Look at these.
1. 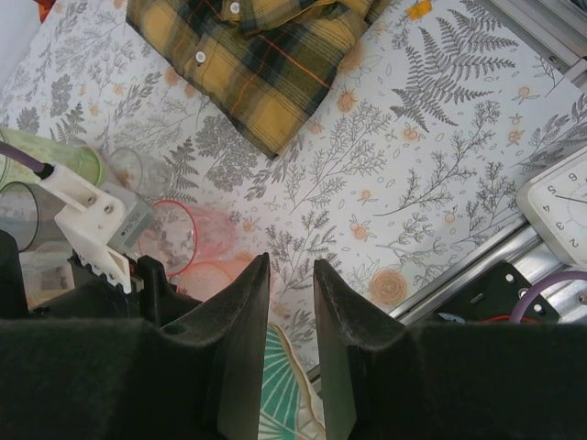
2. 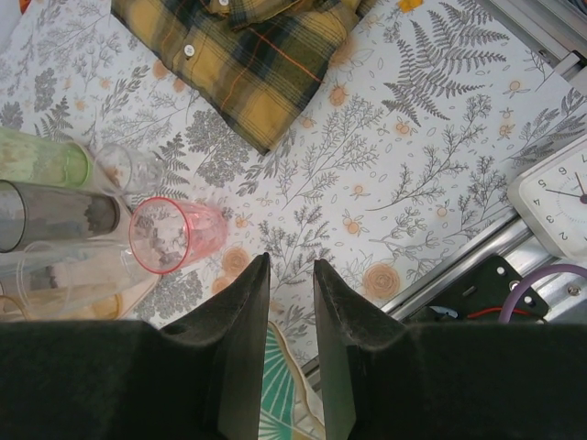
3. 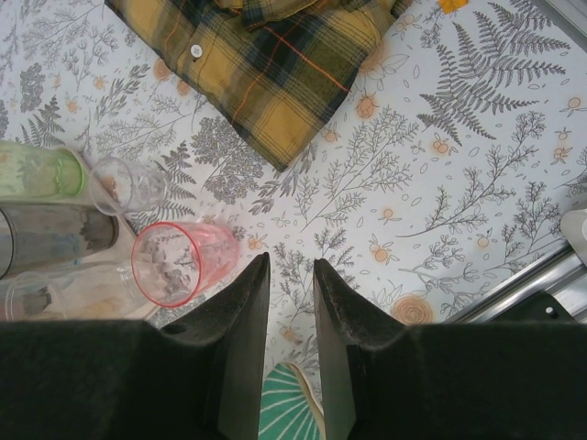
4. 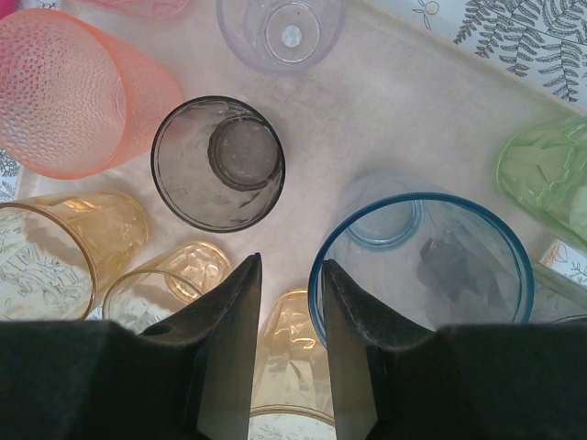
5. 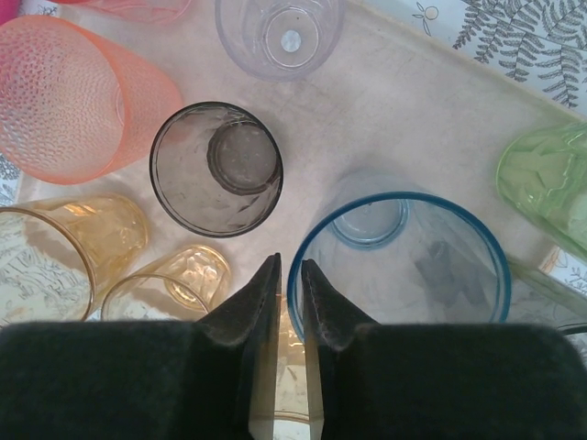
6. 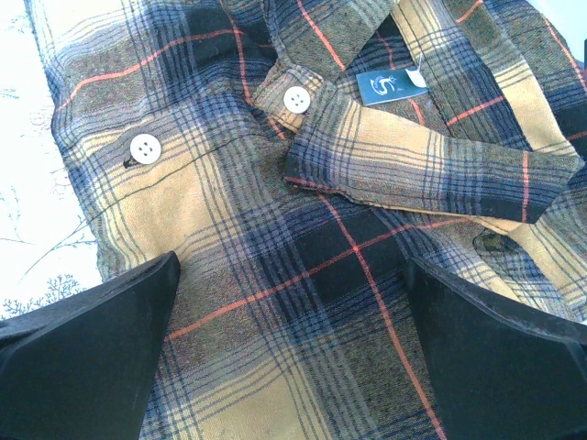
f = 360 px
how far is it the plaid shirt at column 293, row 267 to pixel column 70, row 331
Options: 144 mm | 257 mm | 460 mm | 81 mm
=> 81 mm
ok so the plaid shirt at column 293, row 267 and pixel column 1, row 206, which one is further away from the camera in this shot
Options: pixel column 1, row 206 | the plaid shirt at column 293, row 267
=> pixel column 1, row 206
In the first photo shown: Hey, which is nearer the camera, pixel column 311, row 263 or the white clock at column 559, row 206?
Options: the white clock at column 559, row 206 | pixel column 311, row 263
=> the white clock at column 559, row 206
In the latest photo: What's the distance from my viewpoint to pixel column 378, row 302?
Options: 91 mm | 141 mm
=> 141 mm
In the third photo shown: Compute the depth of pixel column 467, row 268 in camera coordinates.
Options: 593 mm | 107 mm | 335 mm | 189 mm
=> 335 mm
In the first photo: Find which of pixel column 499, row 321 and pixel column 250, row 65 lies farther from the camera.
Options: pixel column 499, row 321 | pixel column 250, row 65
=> pixel column 250, row 65
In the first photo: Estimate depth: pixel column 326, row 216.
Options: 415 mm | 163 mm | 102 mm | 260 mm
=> 415 mm
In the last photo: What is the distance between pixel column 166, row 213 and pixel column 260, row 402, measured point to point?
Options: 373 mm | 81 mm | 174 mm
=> 81 mm
